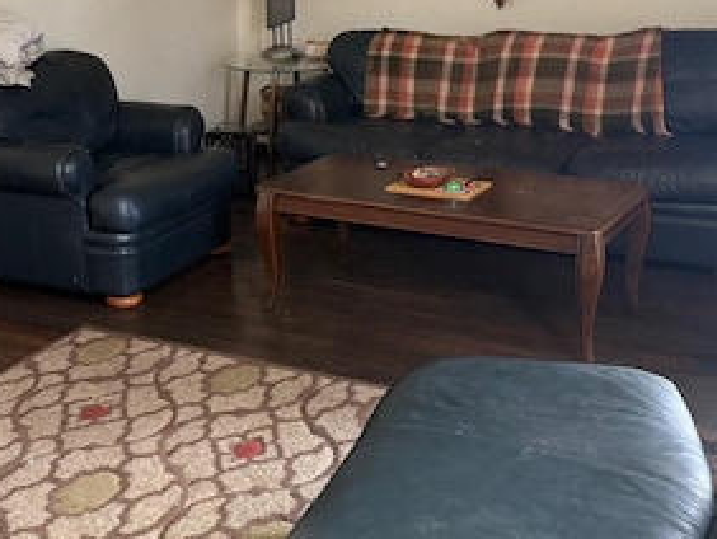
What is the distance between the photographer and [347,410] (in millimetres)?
3282

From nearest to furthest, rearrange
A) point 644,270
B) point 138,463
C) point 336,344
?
point 138,463
point 336,344
point 644,270

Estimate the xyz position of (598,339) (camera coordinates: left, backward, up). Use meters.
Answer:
(-0.78, -3.88, -0.22)

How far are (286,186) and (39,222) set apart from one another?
947mm

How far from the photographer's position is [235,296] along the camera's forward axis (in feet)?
13.8

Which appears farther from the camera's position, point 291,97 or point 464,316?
point 291,97

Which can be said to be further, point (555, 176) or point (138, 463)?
point (555, 176)

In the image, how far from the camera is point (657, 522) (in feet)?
6.39

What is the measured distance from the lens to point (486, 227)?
3519mm

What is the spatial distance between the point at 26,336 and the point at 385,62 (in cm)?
230

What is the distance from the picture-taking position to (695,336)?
12.8ft

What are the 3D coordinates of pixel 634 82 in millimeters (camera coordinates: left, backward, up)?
(-1164, -4931, 808)

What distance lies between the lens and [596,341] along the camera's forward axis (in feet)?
12.7

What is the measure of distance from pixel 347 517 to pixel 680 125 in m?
3.41

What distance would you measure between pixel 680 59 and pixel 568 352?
181cm

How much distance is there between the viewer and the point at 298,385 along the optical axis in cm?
344

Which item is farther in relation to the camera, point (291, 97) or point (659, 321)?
point (291, 97)

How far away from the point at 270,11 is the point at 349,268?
199cm

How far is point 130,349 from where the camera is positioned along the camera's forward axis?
3701 millimetres

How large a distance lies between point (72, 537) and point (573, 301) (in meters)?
2.20

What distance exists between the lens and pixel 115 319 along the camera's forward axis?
13.0 feet

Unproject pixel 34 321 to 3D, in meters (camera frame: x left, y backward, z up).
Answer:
(1.17, -3.94, -0.19)

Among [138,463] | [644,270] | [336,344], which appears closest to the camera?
[138,463]
